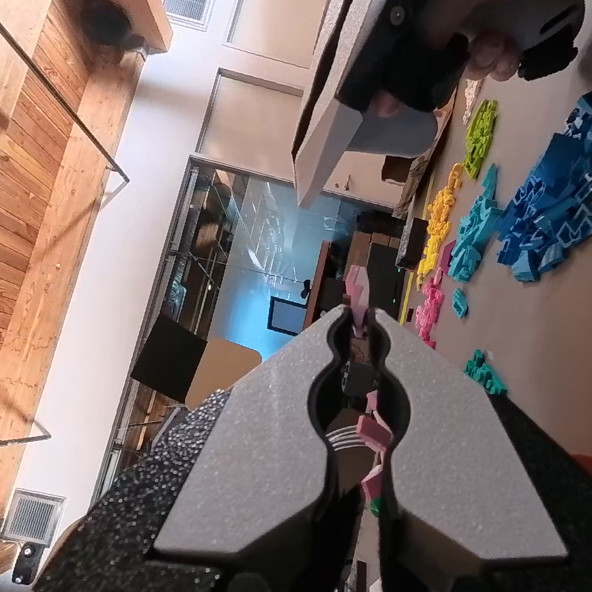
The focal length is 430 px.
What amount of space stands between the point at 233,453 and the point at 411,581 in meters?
0.19

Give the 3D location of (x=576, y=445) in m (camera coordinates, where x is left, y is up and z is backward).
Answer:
(-0.095, -0.051, -0.127)

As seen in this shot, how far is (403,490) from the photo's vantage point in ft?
0.22

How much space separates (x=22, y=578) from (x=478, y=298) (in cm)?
459.4

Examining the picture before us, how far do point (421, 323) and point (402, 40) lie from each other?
271 mm

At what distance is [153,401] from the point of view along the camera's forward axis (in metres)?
4.35

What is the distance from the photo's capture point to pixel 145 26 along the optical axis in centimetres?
456.9

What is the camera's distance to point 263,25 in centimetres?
493.4

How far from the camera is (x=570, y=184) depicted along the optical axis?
17.1 cm

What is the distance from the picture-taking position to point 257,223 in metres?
4.46

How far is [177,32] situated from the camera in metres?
4.87

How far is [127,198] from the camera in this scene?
4437mm

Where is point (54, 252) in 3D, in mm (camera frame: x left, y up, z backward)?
(2079, 310, -4219)

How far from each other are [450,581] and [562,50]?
0.24 metres

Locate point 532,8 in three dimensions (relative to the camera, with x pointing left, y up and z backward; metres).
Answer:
(-0.104, 0.121, -0.191)

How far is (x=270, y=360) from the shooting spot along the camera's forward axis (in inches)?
4.19
